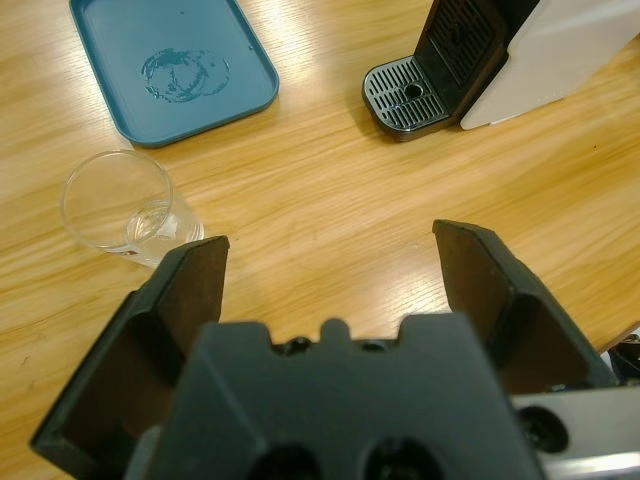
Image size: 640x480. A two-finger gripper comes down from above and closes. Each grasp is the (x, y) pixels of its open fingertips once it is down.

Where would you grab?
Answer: [[81, 253], [175, 172]]

